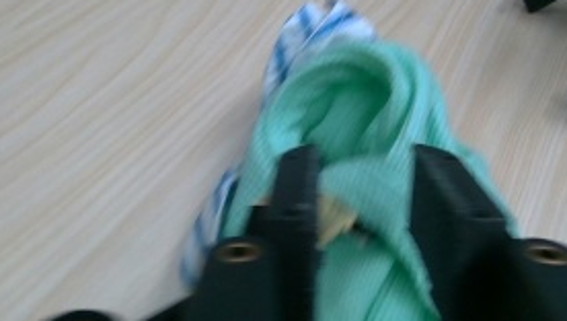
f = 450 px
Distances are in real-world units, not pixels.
(1) How far from pixel x=268, y=272 is pixel x=111, y=212?
Solution: 14.8 centimeters
(2) Estimate depth: pixel x=128, y=264.
Solution: 18.4 centimeters
(3) Depth to pixel x=111, y=212, please.
Solution: 19.6 centimeters
